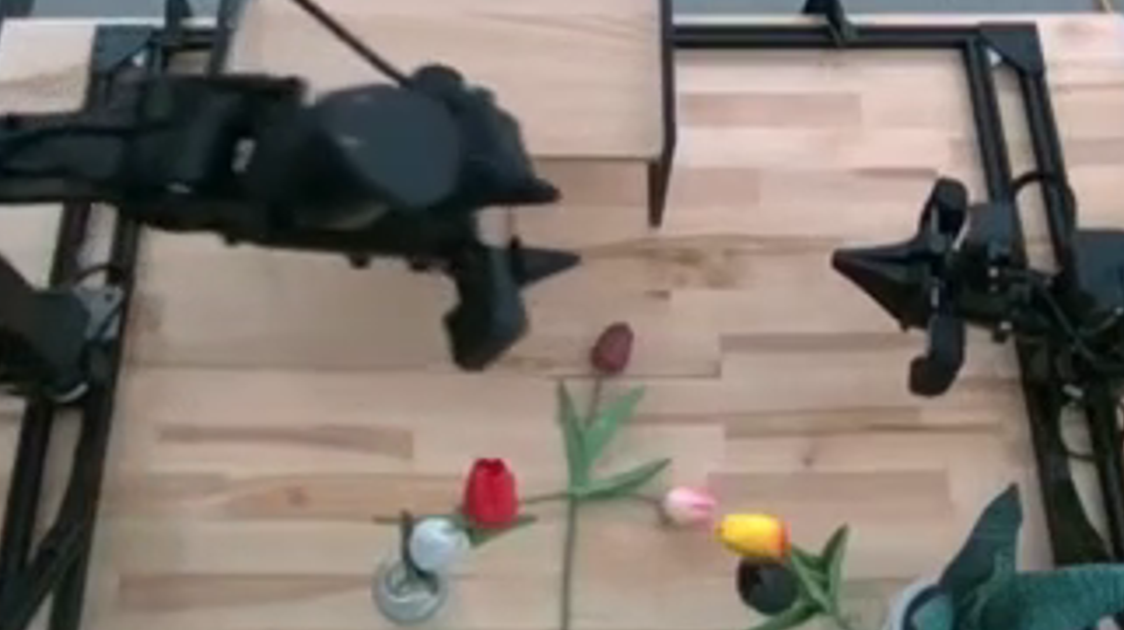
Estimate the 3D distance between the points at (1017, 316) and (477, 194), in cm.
48.7
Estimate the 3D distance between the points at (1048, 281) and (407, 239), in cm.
52.9
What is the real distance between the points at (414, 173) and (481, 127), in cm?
7.3
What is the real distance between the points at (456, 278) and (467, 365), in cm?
5.0
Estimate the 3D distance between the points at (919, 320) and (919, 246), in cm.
5.8
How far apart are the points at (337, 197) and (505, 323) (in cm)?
12.1
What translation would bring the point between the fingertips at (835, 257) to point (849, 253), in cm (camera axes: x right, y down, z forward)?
1.0, -0.3, -0.5
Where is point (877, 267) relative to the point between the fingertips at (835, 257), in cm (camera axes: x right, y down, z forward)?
2.9, 0.7, -1.8
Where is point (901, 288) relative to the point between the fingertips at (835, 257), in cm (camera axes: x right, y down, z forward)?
4.9, 2.4, -1.6
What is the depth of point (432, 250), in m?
0.63
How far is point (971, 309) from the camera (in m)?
0.86
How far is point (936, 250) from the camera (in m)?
0.89
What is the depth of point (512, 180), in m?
0.60
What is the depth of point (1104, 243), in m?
0.79
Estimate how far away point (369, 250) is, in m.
0.61
